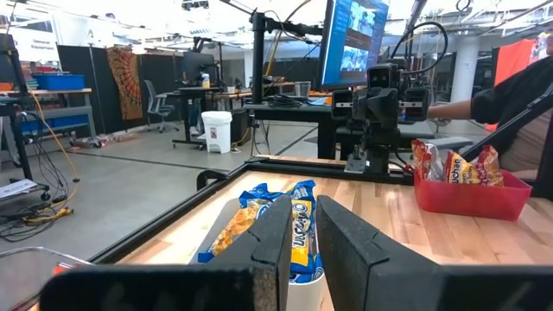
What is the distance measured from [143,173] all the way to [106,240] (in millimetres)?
1541

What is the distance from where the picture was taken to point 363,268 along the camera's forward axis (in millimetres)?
61

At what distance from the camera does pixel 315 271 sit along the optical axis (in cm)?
26.7

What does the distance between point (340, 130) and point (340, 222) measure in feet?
3.512

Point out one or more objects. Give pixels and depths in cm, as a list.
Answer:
- red bin [471, 198]: 52.5 cm

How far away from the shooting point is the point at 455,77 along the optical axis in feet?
15.690

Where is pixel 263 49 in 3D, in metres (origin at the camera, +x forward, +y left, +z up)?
(1.263, 0.068, 0.491)

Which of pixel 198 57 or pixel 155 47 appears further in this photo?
pixel 155 47

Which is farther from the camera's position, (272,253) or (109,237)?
(109,237)

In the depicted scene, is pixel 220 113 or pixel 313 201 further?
pixel 220 113

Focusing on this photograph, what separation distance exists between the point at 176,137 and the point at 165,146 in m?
0.505

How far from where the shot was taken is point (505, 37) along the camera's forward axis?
4.571 meters

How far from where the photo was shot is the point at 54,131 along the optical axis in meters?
4.331

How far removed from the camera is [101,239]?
205.4 cm

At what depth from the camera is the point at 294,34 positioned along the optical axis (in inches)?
50.30

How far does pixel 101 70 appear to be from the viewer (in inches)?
198.33

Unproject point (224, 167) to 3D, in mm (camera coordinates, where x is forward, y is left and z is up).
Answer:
(3716, 726, -119)

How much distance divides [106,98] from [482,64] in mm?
6732
